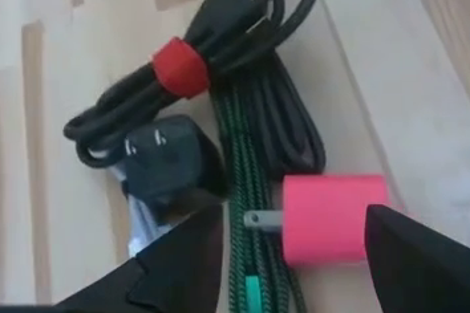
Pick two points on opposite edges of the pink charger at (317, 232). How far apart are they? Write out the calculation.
Real size ≈ 3.3 cm
Edges: (317, 175), (317, 264)
Size in pixels = 264 - 175 = 89 px
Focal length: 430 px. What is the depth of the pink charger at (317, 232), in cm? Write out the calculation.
Depth = focal length * real size / size in pixels = 430 * 3.3 / 89 = 15.9 cm
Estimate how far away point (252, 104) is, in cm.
19.2
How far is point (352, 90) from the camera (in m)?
0.206
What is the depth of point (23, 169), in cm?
23.0
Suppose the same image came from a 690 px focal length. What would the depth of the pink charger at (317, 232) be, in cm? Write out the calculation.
Depth = focal length * real size / size in pixels = 690 * 3.3 / 89 = 25.6 cm
